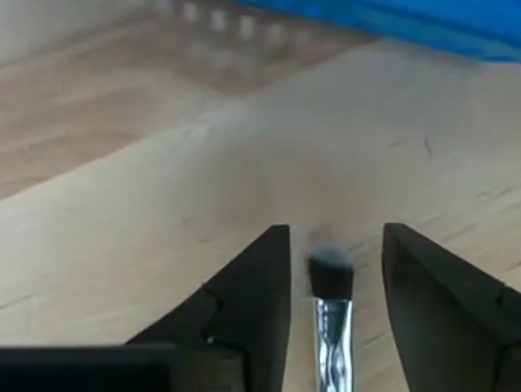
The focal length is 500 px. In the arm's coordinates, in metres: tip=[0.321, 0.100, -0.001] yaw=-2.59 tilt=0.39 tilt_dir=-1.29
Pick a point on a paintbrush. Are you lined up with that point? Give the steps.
Paintbrush: at (329, 316)
Going straight down, the gripper lands at: (336, 240)
Gap right in the image ≈ -0.002 m
Gap up in the image ≈ -0.018 m
Image right, in the arm's axes = (cos(yaw), sin(yaw)) = (cos(-2.59), sin(-2.59)) = (-0.852, -0.524)
Image up, in the arm's axes = (-sin(yaw), cos(yaw)) = (0.524, -0.852)
Move = gap right × image right + gap up × image up = -0.002 × (-0.852, -0.524) + (-0.018) × (0.524, -0.852) = (-0.008, 0.016) m
Target = tip + move = (0.321, 0.100) + (-0.008, 0.016) = (0.313, 0.116) m
Length of the move = √((-0.008)² + 0.016²) = 0.018 m
Lined up (within 0.02 m)? 0.018 < 0.02, so yes
